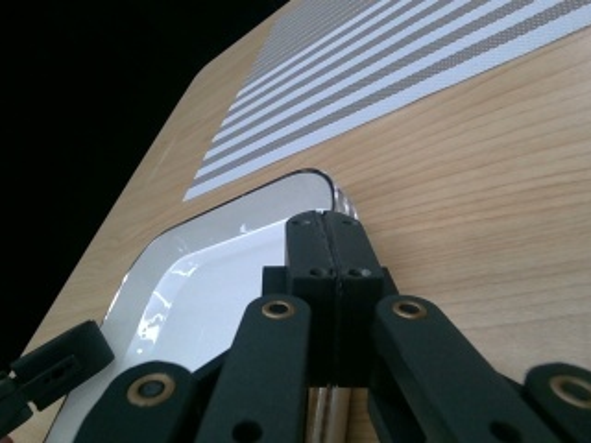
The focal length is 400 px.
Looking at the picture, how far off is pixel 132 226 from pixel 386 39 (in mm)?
281

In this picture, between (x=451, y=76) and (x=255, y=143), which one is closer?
(x=451, y=76)

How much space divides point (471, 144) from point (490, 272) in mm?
60

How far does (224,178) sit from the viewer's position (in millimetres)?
307

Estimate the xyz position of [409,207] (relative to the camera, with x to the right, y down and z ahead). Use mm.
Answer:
(46, -6, 165)

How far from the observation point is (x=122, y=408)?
50 millimetres

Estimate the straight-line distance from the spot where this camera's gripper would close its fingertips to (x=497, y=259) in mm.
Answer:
59

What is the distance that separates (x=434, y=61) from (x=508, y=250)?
12.7cm

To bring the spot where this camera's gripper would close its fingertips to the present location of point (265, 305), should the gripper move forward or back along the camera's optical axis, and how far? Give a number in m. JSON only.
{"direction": "back", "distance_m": 0.042}

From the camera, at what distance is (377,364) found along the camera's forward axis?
7.4cm

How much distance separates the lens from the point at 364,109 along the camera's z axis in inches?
9.09

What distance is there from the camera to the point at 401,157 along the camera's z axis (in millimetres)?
186

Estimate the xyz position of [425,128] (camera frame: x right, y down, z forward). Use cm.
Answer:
(6.0, -4.3, 18.7)

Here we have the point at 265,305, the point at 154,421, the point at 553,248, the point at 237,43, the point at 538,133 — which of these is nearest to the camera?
the point at 154,421

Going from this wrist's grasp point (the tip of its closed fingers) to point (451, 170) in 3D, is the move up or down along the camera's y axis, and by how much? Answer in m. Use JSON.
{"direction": "up", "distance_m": 0.027}

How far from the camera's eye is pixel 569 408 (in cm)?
5.1

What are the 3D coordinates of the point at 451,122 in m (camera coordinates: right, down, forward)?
(0.069, -0.044, 0.178)

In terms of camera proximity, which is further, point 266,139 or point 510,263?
point 266,139

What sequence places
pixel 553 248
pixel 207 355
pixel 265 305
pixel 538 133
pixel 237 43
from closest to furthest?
pixel 265 305
pixel 553 248
pixel 538 133
pixel 207 355
pixel 237 43

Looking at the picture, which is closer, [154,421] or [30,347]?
[154,421]

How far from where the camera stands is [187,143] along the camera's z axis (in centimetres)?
43.2

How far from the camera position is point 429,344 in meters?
0.060

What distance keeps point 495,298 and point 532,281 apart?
11 mm

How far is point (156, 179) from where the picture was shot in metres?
0.427

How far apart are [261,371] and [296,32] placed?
41.5 centimetres

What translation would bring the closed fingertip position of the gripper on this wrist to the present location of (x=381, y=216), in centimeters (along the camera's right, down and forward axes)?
(3.0, -0.8, 6.0)

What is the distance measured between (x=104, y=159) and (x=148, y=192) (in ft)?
2.031
